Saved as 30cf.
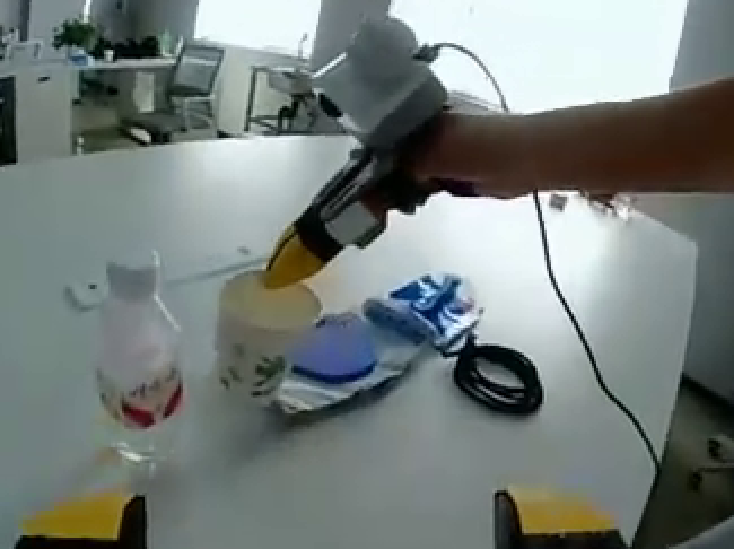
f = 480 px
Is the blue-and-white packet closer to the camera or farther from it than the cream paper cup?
Farther.
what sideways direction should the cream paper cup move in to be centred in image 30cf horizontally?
Right.
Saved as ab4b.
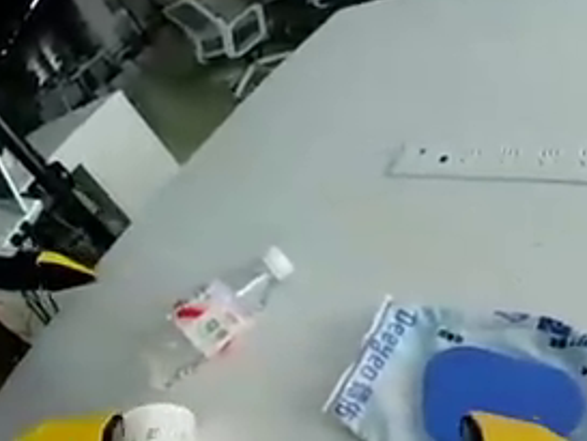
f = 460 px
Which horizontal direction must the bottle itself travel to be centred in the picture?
Right.
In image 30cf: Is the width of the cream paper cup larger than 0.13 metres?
No.
